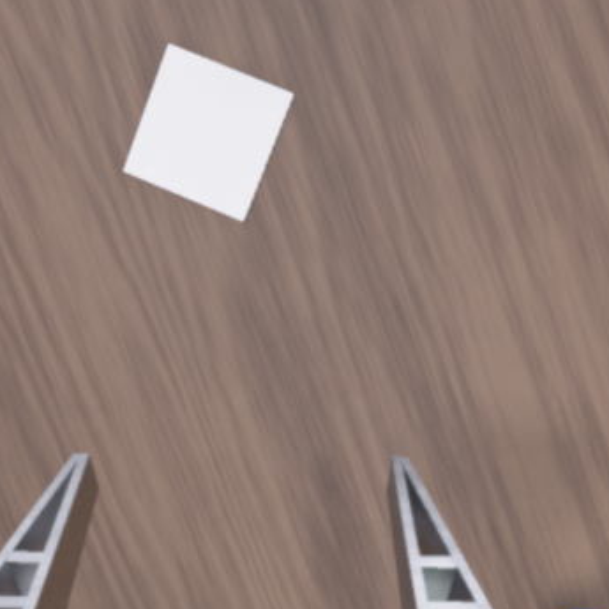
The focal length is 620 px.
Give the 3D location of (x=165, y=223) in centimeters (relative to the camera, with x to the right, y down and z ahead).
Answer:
(-7.9, -4.6, 34.5)

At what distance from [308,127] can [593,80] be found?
0.479ft

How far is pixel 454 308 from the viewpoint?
338 mm

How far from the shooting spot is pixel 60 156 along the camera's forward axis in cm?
34.4

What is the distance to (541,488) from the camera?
0.351 m

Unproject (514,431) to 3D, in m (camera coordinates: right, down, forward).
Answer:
(0.115, 0.069, 0.347)

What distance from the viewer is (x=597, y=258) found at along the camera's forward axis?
1.074 ft

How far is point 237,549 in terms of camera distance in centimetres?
37.4

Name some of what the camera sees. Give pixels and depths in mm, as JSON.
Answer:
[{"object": "tile", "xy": [207, 133], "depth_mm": 331}]

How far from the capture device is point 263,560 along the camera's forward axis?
0.374 meters

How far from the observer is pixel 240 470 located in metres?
0.366

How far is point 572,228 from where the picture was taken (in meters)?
0.326
